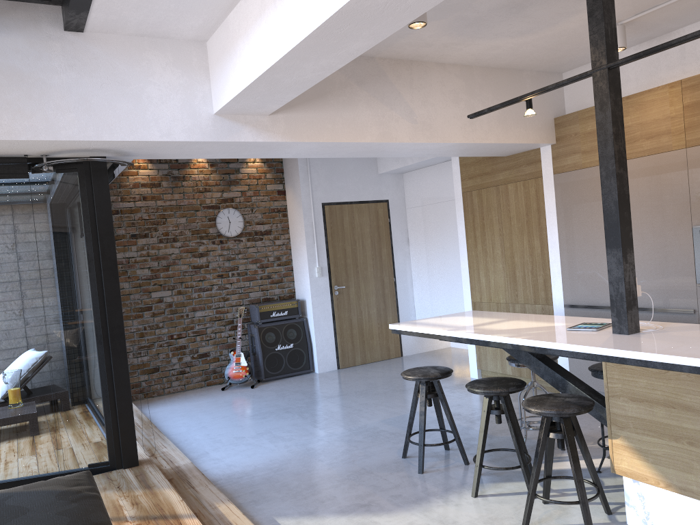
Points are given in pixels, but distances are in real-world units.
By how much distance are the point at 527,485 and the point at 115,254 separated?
2.92m

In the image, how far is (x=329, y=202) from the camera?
771 centimetres

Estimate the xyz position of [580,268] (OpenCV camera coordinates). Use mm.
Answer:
(1964, -30, 5175)

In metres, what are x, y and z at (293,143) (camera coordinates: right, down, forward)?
(-0.38, -0.87, 4.11)

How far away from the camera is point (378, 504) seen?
3548 mm

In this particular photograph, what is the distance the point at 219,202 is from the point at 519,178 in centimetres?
367

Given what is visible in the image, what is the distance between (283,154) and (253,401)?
2974 millimetres

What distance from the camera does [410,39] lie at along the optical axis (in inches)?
160

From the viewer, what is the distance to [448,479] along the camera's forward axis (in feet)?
12.5

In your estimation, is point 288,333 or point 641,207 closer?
point 641,207

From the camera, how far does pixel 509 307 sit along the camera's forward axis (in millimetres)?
5959

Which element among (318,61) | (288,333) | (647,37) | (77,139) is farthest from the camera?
(288,333)

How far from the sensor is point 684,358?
8.47 feet

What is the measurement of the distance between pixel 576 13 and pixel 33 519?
159 inches

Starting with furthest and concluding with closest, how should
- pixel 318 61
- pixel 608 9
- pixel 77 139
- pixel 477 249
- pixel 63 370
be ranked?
1. pixel 477 249
2. pixel 63 370
3. pixel 77 139
4. pixel 608 9
5. pixel 318 61

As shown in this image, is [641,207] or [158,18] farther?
[641,207]

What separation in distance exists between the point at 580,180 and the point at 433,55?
5.48ft

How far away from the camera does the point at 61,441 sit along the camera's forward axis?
12.4 feet

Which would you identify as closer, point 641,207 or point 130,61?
point 130,61

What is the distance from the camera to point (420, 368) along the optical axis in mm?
4235

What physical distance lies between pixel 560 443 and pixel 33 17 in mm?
3613

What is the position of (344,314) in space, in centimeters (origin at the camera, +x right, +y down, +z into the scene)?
(-7, 55, 777)

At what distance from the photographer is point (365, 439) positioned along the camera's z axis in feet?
15.7
